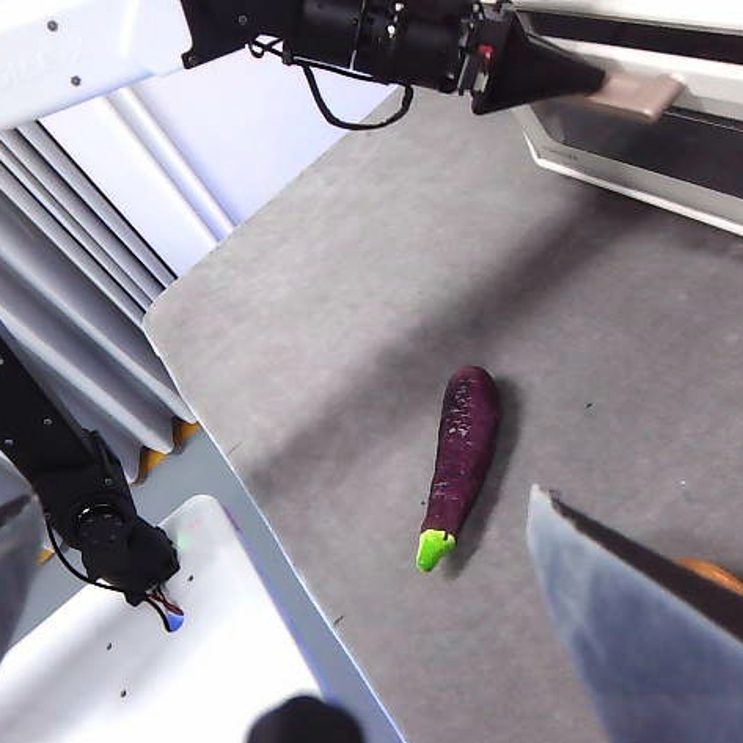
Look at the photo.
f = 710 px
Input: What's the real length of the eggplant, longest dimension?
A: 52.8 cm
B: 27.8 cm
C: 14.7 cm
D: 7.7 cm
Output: C
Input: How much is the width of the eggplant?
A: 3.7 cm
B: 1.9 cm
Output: A
